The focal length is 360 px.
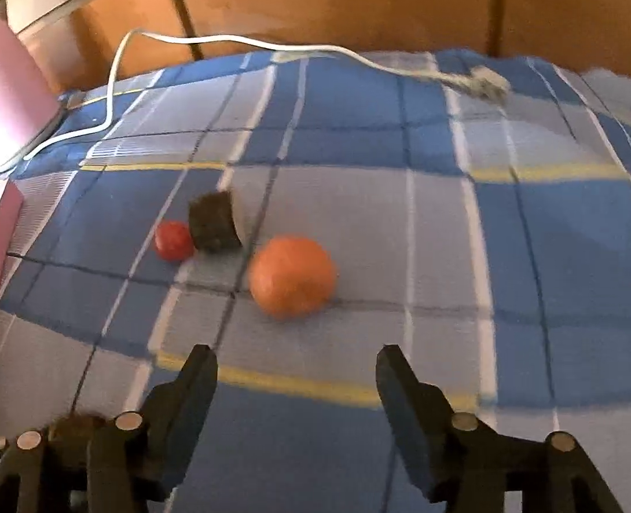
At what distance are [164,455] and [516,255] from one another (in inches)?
7.73

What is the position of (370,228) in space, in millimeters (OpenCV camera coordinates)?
(32, -16, 207)

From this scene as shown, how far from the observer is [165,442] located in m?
0.06

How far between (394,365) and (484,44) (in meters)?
0.41

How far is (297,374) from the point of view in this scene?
0.521 feet

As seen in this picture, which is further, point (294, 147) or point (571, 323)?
point (294, 147)

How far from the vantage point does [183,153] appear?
0.28 m

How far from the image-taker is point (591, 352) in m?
0.14

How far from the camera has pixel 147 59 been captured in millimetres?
414

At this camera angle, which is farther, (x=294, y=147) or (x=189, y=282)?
(x=294, y=147)

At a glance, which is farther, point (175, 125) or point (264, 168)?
point (175, 125)

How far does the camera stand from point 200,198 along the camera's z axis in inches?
7.67

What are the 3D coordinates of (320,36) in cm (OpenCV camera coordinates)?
(0.9, -26.4, 37.0)

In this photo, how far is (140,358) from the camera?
170 millimetres

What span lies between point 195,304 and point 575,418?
0.686 feet

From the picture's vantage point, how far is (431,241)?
0.20 metres

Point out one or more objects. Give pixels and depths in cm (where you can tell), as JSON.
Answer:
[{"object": "red fruit", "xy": [173, 240], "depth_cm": 19.8}, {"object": "orange", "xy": [293, 277], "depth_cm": 15.6}, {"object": "white cord", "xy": [235, 37]}]

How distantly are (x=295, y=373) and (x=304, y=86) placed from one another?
256 mm
